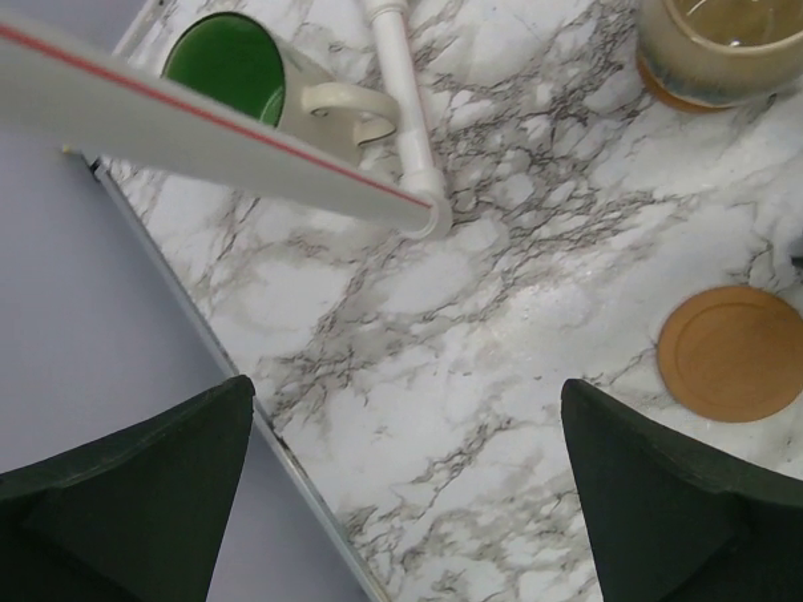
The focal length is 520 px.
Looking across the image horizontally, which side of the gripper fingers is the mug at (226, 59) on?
left
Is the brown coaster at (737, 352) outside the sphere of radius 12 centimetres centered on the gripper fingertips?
yes
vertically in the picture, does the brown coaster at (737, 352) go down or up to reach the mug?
up
